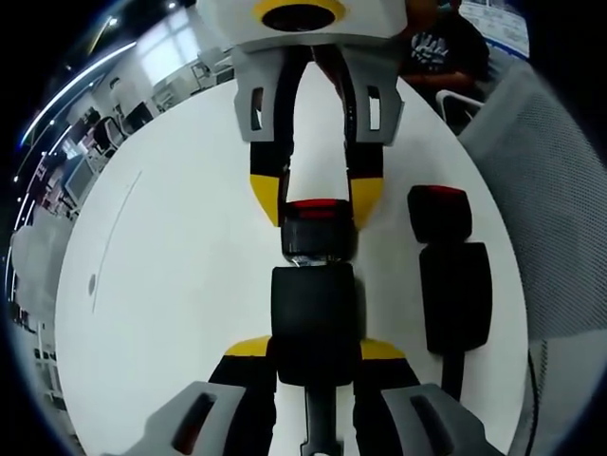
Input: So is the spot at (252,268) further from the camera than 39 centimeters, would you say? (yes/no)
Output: No.
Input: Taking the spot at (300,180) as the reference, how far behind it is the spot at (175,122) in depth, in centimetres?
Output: That's about 16.6 centimeters.
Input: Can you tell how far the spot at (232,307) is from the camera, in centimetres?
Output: It's 14.5 centimeters away.
